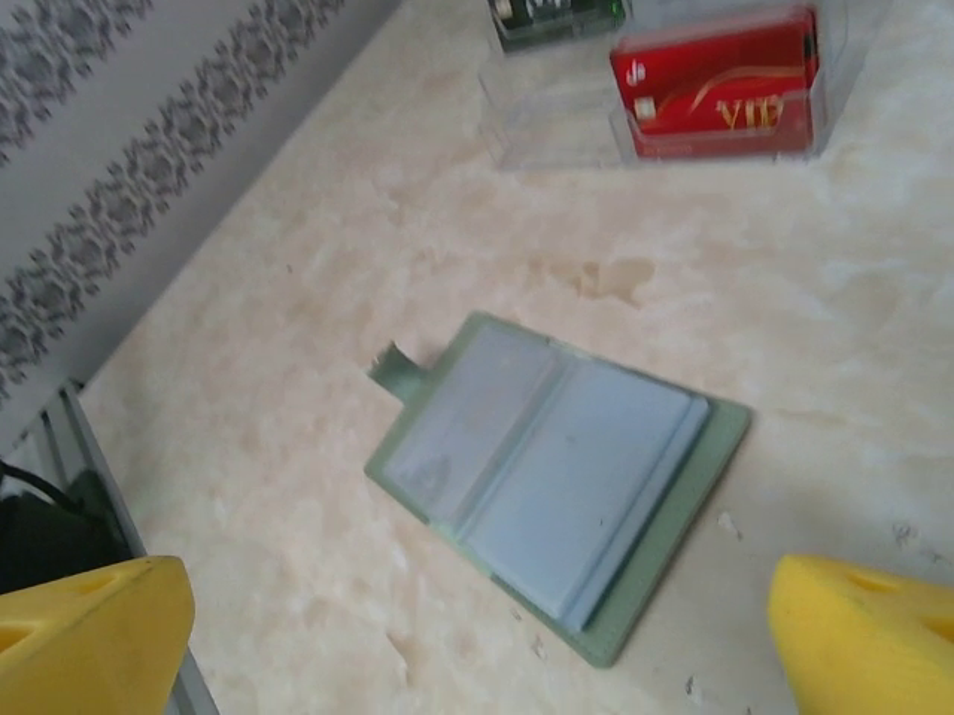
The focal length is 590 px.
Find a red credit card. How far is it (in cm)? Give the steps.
Position in the image: (734, 75)
Edge pixels: (617, 86), (814, 77)
Apparent size = √((814 - 617)² + (86 - 77)²) = 197 px
Physical size ≈ 8.9 cm
Depth = focal length · physical size / apparent size = 590 · 8.9 / 197 = 26.7 cm
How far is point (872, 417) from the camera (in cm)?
19.1
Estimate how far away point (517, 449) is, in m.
0.254
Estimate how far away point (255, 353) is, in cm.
44.3
